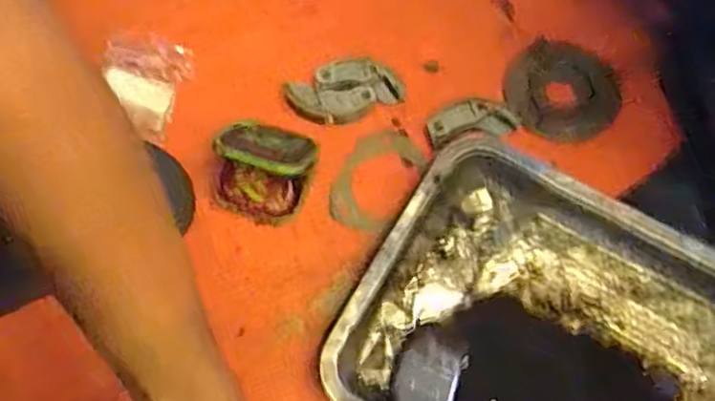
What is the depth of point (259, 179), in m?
0.540
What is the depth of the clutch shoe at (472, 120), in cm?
62.1
